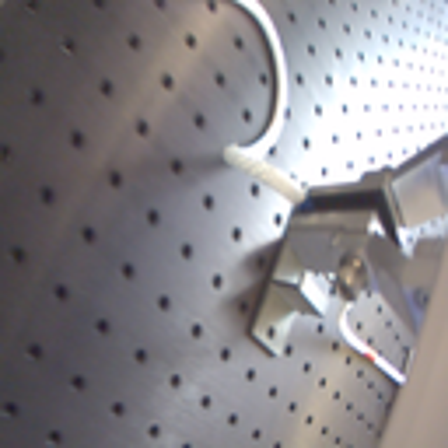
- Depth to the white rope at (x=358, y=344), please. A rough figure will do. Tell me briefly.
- Roughly 295 mm.
